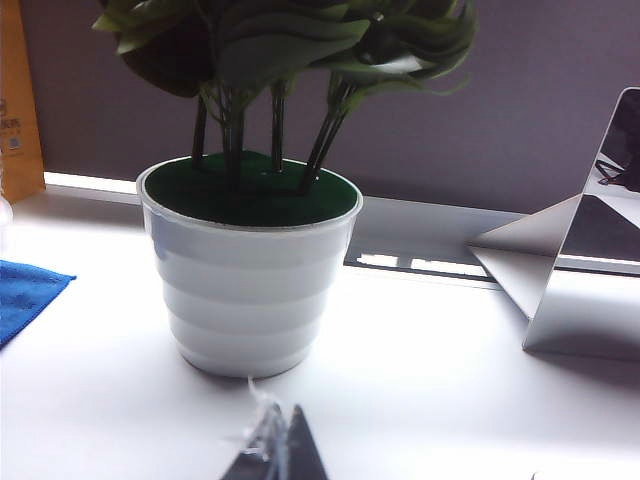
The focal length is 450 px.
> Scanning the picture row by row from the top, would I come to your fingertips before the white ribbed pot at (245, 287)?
No.
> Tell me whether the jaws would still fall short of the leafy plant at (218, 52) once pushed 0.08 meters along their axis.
yes
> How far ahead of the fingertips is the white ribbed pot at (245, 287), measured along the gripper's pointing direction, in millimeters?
About 174 millimeters along the axis.
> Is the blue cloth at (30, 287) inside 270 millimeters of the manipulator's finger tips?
no
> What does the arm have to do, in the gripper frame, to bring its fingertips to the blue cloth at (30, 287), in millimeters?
In the gripper's frame, the offset from the fingertips to the blue cloth at (30, 287) is 258 millimeters to the left, 153 millimeters down and 268 millimeters forward.
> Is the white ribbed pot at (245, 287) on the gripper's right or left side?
Left.
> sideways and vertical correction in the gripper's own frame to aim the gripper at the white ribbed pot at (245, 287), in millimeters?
It's 45 millimeters to the left and 87 millimeters down.
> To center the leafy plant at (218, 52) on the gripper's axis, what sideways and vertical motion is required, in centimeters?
Aligning the claw with the leafy plant at (218, 52) in the tool frame takes 5 centimeters to the left and 5 centimeters up.
